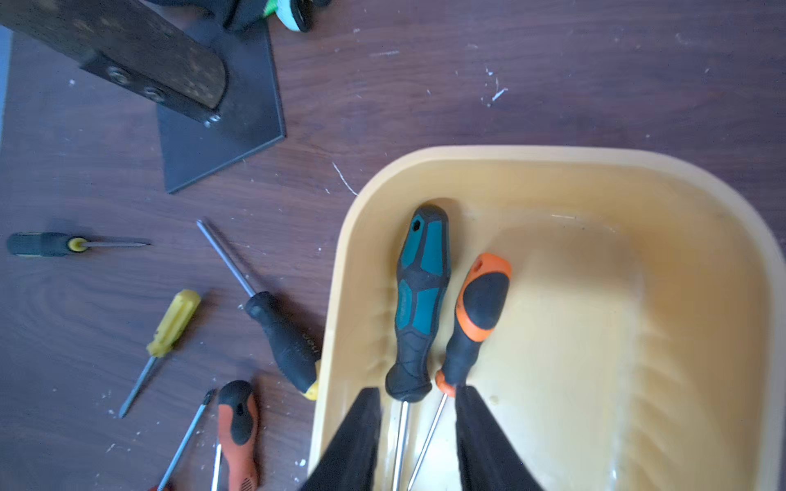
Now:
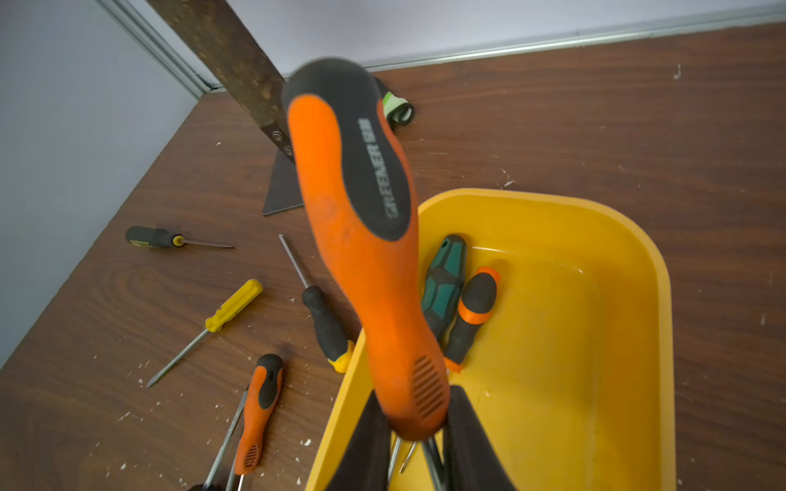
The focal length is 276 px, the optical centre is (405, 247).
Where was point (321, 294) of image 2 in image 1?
[270, 302]
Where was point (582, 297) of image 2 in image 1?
[612, 271]
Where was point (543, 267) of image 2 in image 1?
[557, 232]
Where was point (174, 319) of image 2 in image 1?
[117, 341]
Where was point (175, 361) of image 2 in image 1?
[136, 390]
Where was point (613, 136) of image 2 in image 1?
out of view
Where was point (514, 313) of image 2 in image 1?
[520, 302]
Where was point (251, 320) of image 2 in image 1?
[202, 334]
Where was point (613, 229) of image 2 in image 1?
[689, 199]
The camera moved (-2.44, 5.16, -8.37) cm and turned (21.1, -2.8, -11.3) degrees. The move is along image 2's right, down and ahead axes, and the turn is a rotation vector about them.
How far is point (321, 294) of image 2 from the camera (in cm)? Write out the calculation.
Match in image 1: (270, 302)
Lens distortion: small
Corrected for the turn = (270, 302) rotated by (-21.1, 2.8, 11.3) degrees = (250, 386)
Parallax in y = 386 - 294 = 92 px
Pixels from centre = 386 - 247 = 139 px
Depth = (focal length * move down - pixels from centre * move ahead) / parallax = (276 * 5.16 - 139 * (-8.37)) / 92 = (1424.16 - (-1163.43)) / 92 = 2587.59 / 92 = 28.1 cm
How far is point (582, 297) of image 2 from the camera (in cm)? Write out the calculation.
Match in image 1: (612, 271)
Lens distortion: small
Corrected for the turn = (612, 271) rotated by (-21.1, 2.8, 11.3) degrees = (645, 437)
Parallax in y = 437 - 297 = 140 px
Pixels from centre = 437 - 247 = 190 px
Depth = (focal length * move down - pixels from centre * move ahead) / parallax = (276 * 5.16 - 190 * (-8.37)) / 140 = (1424.16 - (-1590.3)) / 140 = 3014.46 / 140 = 21.5 cm
